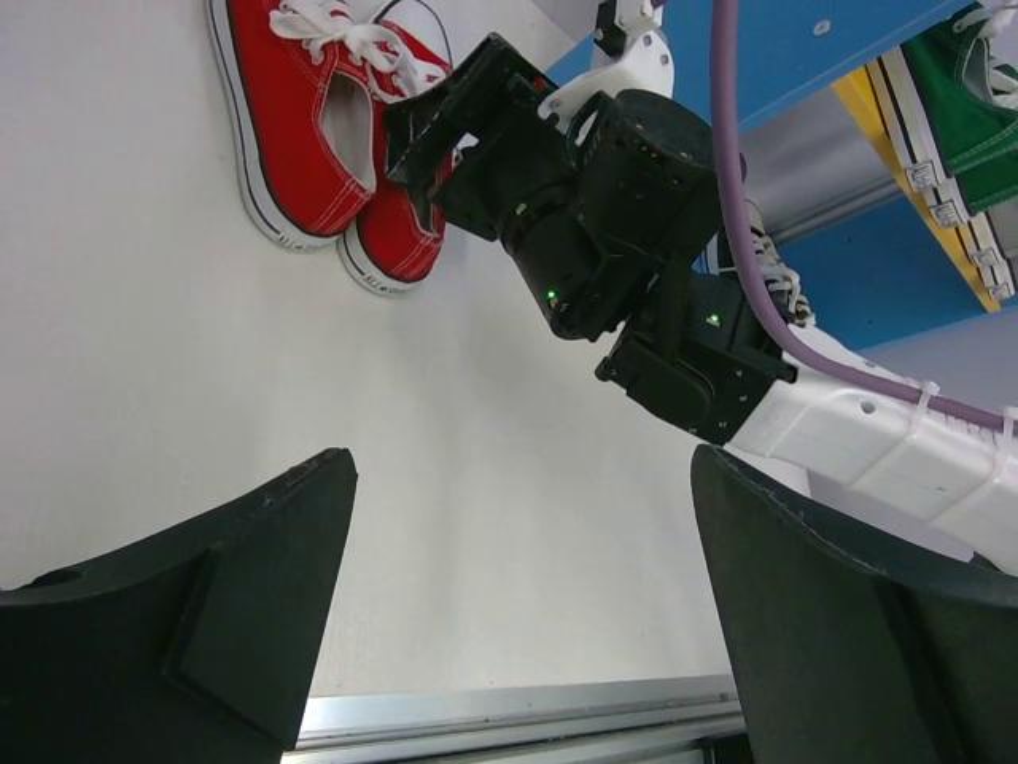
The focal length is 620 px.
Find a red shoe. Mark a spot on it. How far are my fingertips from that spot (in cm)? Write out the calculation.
Where the fingertips would meet: at (521, 463), depth ≈ 14.9 cm
Red shoe: at (295, 80), depth ≈ 37.3 cm
Forward = object depth − fingertip depth = 37.3 − 14.9 = 22.4 cm
Right of the fingertips ≈ -13.6 cm
Down from the fingertips ≈ -20.2 cm
Straight-line distance = √(forward² + right² + down²) = √(22.4² + (-13.6)² + (-20.2)²) = 33.1 cm
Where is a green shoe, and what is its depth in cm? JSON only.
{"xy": [945, 96], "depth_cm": 43.7}
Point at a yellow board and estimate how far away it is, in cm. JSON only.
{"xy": [853, 88], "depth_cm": 42.7}
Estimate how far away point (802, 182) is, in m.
0.963
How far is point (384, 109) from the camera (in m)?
0.404
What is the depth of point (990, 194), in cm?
48.6
